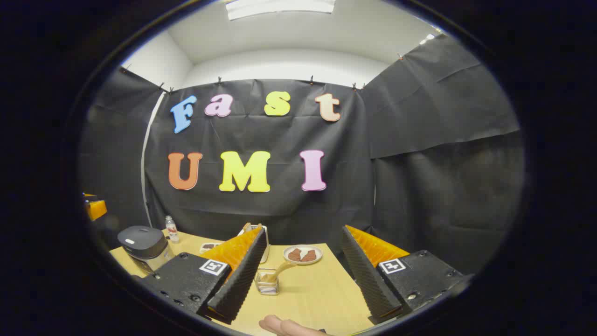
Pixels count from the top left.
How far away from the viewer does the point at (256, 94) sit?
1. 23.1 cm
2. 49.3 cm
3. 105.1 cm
3.
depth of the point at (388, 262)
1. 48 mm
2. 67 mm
2.
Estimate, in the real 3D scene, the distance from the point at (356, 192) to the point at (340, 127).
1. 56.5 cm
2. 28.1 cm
1.
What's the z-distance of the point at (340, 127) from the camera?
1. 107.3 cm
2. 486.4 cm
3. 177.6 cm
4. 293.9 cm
1.
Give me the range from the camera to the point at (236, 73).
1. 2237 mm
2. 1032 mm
2.
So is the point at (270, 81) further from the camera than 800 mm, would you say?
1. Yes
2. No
1.
